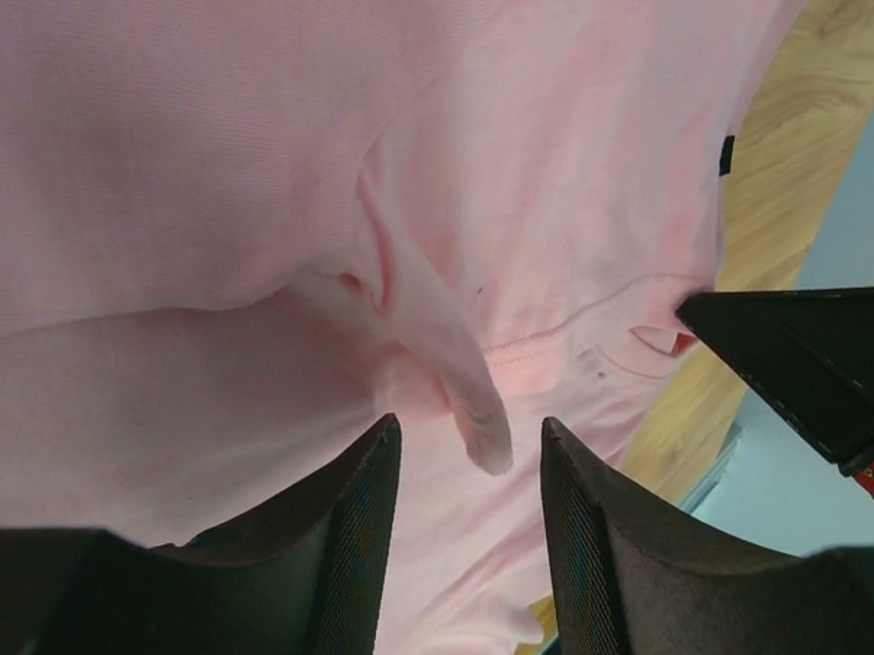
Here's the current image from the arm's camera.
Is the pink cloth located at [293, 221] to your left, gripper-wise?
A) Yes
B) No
A
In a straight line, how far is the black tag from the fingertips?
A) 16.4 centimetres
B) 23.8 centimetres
A
